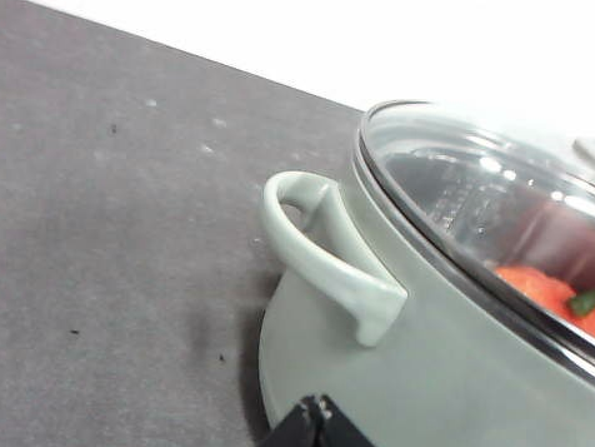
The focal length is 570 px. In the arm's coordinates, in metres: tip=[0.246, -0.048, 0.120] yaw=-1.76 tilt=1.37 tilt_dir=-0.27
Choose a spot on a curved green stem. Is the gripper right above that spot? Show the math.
Curved green stem: pixel (585, 302)
Spot straight below the gripper: below the picture
Offset right in the picture ≈ 0.136 m
Offset up in the picture ≈ 0.128 m
Picture right, in the arm's axes = (cos(yaw), sin(yaw)) = (cos(-1.76), sin(-1.76)) = (-0.188, -0.982)
Picture up, in the arm's axes = (-sin(yaw), cos(yaw)) = (0.982, -0.188)
Move = offset right × picture right + offset up × picture up = 0.136 × (-0.188, -0.982) + 0.128 × (0.982, -0.188) = (0.100, -0.158) m
Target = tip + move = (0.246, -0.048) + (0.100, -0.158) = (0.346, -0.206) m
Length of the move = √(0.100² + (-0.158)²) = 0.187 m
Lined up (within 0.02 m)? 0.187 ≥ 0.02, so no
